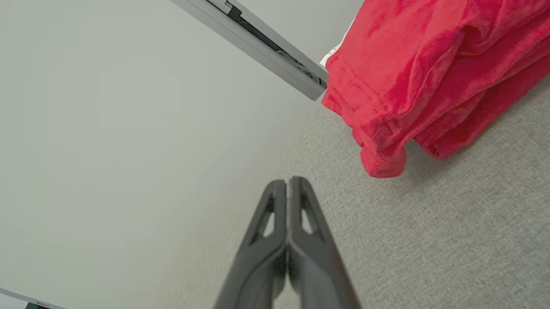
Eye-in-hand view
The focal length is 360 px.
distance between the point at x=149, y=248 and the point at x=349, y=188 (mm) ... 802
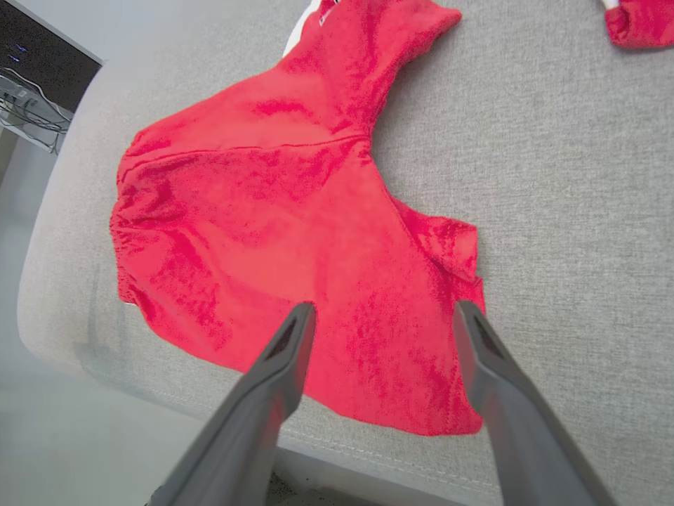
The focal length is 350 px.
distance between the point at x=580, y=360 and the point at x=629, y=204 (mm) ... 77
